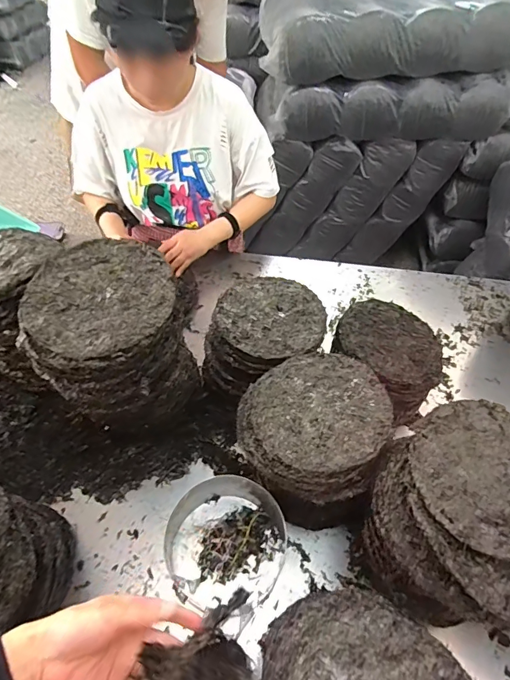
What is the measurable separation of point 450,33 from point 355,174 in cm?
55.9

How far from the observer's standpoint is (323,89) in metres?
1.562

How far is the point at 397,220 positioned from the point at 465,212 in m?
0.298

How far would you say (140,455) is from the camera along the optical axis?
0.758 m

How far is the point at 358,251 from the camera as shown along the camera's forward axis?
211.9 centimetres

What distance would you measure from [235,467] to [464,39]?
1.648 m

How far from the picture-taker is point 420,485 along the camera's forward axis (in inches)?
18.97

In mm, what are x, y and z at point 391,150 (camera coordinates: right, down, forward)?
(570, -794, 1736)

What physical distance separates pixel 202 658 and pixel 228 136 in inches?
40.81

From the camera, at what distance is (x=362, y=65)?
149.9 centimetres

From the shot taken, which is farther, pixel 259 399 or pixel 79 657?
pixel 259 399

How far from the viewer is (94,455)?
2.471 feet

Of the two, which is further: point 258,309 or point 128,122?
point 128,122

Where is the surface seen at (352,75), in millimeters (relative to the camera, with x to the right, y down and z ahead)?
(358, -969, 1522)

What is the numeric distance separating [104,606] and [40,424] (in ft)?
1.588

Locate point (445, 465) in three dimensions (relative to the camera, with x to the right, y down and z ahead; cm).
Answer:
(23.0, 15.1, 49.9)

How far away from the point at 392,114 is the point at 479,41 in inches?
13.53

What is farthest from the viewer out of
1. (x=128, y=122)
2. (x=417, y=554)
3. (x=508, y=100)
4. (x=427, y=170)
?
(x=427, y=170)

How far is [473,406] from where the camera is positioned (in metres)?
0.545

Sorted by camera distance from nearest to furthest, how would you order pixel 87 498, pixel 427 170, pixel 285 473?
pixel 285 473, pixel 87 498, pixel 427 170

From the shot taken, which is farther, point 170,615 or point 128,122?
point 128,122

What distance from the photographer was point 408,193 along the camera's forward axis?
6.132 ft

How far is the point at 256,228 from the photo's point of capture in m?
1.978
